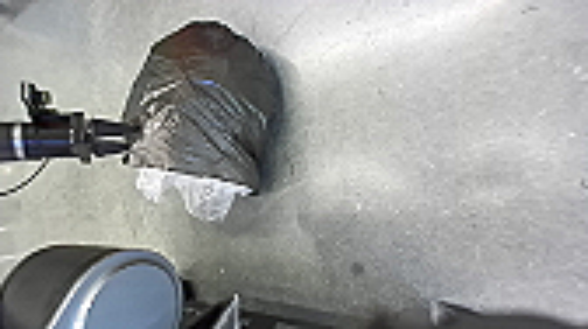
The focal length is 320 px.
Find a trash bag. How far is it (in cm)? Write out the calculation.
Position in the image: (204, 103)
Edges: (133, 89), (266, 121)
Apparent size = sqrt((266 - 133)**2 + (121 - 89)**2) = 137 px
Actual size ~ 22.9 cm
Depth = focal length * actual size / apparent size = 320 * 22.9 / 137 = 53.5 cm
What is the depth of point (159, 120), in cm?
49.9
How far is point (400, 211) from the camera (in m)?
0.52
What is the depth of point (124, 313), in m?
0.34
